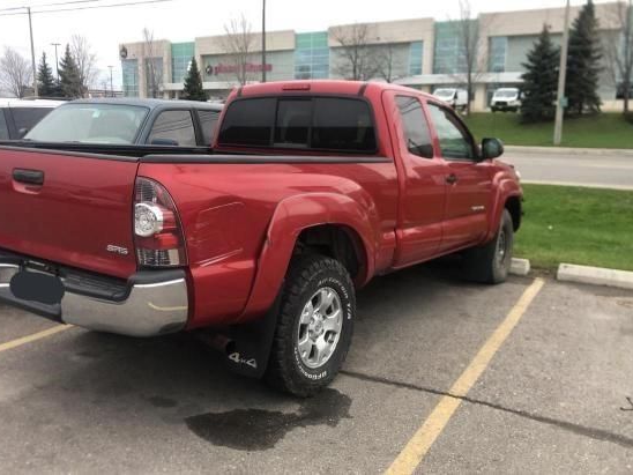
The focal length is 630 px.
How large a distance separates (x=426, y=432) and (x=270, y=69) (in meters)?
73.4

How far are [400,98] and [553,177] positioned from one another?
1256 centimetres

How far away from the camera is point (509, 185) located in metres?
6.55

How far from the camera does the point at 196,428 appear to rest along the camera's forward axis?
3436 mm

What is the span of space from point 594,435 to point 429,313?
87.5 inches

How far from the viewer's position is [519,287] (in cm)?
656

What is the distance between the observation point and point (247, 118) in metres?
5.22

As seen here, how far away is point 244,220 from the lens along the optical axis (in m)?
3.18

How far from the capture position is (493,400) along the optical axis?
3.87 metres

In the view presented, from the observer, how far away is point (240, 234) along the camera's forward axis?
10.4 feet

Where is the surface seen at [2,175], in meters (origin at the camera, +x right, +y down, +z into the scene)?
(-1.74, -0.35, 3.44)

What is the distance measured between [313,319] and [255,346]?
45cm

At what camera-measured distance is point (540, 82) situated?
40920mm

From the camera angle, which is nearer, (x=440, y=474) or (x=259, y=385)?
(x=440, y=474)

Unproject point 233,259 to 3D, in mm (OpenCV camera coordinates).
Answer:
(-417, 111, 3163)

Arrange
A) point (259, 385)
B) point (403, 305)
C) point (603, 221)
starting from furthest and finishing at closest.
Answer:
point (603, 221)
point (403, 305)
point (259, 385)

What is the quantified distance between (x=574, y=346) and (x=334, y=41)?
2583 inches

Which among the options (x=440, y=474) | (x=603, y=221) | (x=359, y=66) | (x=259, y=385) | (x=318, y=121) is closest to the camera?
(x=440, y=474)

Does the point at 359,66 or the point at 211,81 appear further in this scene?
the point at 211,81

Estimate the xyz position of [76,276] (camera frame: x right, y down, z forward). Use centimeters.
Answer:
(-122, 20, 317)

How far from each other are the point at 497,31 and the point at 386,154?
64861 millimetres

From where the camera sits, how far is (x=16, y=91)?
5290cm

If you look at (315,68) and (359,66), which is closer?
(359,66)
